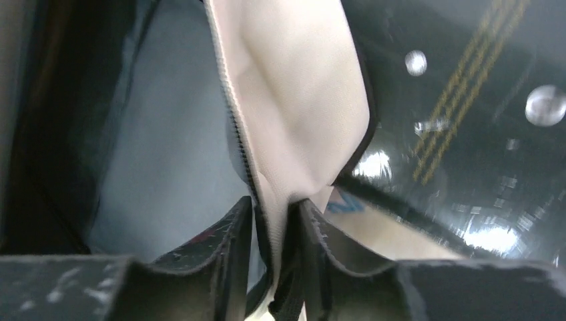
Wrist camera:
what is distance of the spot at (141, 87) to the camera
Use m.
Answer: ~0.235 meters.
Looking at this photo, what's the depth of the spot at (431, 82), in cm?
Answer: ~14.5 centimeters.
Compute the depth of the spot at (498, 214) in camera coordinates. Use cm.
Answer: ~13.1 centimeters.
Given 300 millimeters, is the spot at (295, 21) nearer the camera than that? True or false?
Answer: True.
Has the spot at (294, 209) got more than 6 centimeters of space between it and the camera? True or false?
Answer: True.
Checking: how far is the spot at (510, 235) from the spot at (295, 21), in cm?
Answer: ~14.4 centimeters.
